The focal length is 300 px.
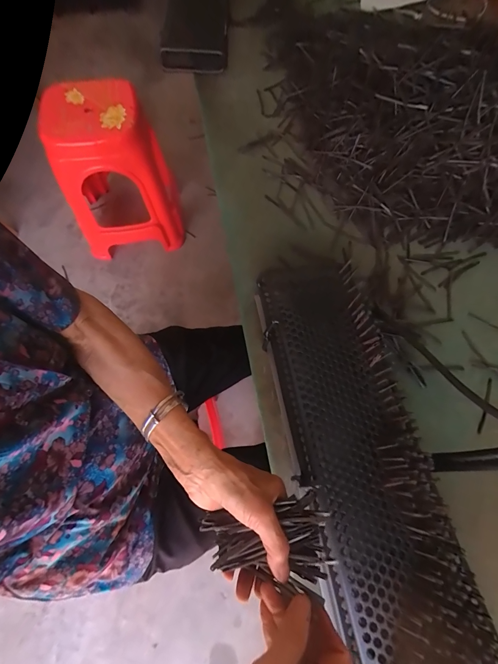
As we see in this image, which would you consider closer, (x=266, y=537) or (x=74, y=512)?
(x=266, y=537)

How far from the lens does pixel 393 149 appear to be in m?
0.639

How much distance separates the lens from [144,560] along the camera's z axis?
1.354ft

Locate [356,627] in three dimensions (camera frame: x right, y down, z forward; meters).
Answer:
(0.105, 0.289, 0.295)

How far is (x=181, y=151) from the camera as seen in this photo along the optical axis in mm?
1682

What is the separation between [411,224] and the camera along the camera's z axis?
2.057 ft

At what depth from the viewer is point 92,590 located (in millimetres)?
400

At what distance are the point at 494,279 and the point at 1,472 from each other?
2.549ft

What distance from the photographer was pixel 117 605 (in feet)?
2.897

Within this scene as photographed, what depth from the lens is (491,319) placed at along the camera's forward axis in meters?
0.540

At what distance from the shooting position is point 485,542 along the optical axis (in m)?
0.412

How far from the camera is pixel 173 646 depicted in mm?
831

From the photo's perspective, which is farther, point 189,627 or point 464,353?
point 189,627

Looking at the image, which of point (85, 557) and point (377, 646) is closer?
point (377, 646)

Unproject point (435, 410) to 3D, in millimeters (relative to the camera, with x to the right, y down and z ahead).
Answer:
(305, 129, 492)

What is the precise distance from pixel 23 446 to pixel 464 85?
80.9 centimetres

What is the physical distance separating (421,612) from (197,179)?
1756mm

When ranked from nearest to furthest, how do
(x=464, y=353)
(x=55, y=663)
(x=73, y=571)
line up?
1. (x=73, y=571)
2. (x=464, y=353)
3. (x=55, y=663)

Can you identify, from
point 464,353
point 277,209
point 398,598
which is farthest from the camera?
point 277,209

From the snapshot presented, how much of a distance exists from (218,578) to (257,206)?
1.059 metres

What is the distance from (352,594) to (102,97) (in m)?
1.345

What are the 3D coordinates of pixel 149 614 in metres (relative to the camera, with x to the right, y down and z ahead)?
(-0.290, 0.821, 0.874)

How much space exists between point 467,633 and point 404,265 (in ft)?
1.715
